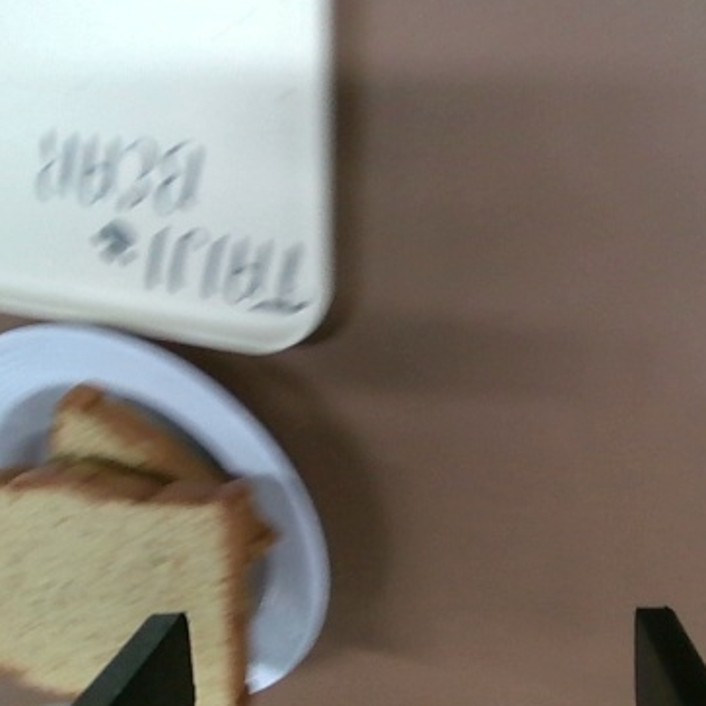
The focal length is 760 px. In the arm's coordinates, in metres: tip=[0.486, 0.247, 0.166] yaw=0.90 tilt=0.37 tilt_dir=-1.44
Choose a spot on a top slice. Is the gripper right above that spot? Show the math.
Top slice: at (80, 588)
Spot straight below the gripper: (539, 345)
Offset right in the picture ≈ -0.194 m
Offset up in the picture ≈ -0.108 m
Picture right, in the arm's axes = (cos(yaw), sin(yaw)) = (cos(0.90), sin(0.90)) = (0.622, 0.783)
Picture up, in the arm's axes = (-sin(yaw), cos(yaw)) = (-0.783, 0.622)
Move = offset right × picture right + offset up × picture up = -0.194 × (0.622, 0.783) + (-0.108) × (-0.783, 0.622) = (-0.036, -0.219) m
Goal = tip + move = (0.486, 0.247) + (-0.036, -0.219) = (0.450, 0.028) m
Length of the move = √((-0.036)² + (-0.219)²) = 0.222 m
Lined up (within 0.02 m)? 0.222 ≥ 0.02, so no
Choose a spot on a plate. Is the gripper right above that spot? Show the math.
Plate: at (277, 518)
Spot straight below the gripper: (539, 345)
Offset right in the picture ≈ -0.114 m
Offset up in the picture ≈ -0.084 m
Picture right, in the arm's axes = (cos(yaw), sin(yaw)) = (cos(0.90), sin(0.90)) = (0.622, 0.783)
Picture up, in the arm's axes = (-sin(yaw), cos(yaw)) = (-0.783, 0.622)
Move = offset right × picture right + offset up × picture up = -0.114 × (0.622, 0.783) + (-0.084) × (-0.783, 0.622) = (-0.005, -0.142) m
Goal = tip + move = (0.486, 0.247) + (-0.005, -0.142) = (0.481, 0.105) m
Length of the move = √((-0.005)² + (-0.142)²) = 0.142 m
Lined up (within 0.02 m)? 0.142 ≥ 0.02, so no
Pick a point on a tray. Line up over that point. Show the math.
Tray: at (72, 90)
Spot straight below the gripper: (539, 345)
Offset right in the picture ≈ -0.203 m
Offset up in the picture ≈ 0.101 m
Picture right, in the arm's axes = (cos(yaw), sin(yaw)) = (cos(0.90), sin(0.90)) = (0.622, 0.783)
Picture up, in the arm's axes = (-sin(yaw), cos(yaw)) = (-0.783, 0.622)
Move = offset right × picture right + offset up × picture up = -0.203 × (0.622, 0.783) + 0.101 × (-0.783, 0.622) = (-0.205, -0.096) m
Goal = tip + move = (0.486, 0.247) + (-0.205, -0.096) = (0.281, 0.151) m
Length of the move = √((-0.205)² + (-0.096)²) = 0.226 m
Lined up before moving (within 0.02 m)? 0.226 ≥ 0.02, so no
